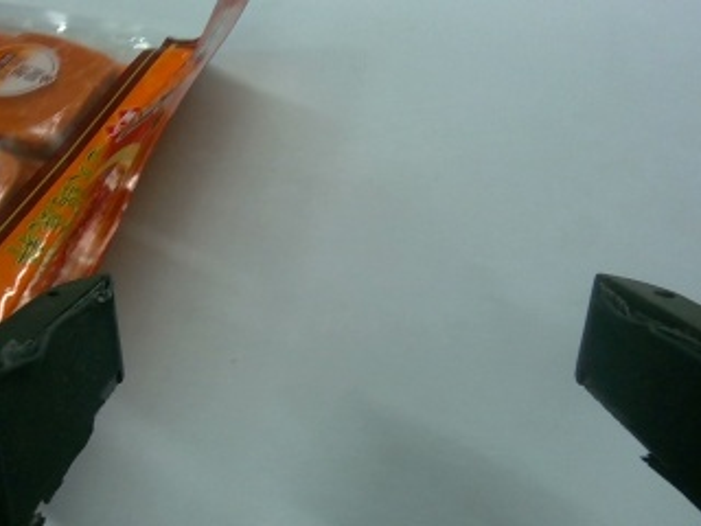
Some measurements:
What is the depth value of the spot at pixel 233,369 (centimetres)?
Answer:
Its depth is about 15.4 centimetres.
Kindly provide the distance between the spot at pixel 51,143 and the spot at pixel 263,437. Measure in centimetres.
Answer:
I get 13.7 centimetres.
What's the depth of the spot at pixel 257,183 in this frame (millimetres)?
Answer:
Somewhere near 194 millimetres.
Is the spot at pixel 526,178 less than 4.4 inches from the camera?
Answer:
no
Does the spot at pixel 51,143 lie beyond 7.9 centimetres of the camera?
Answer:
yes
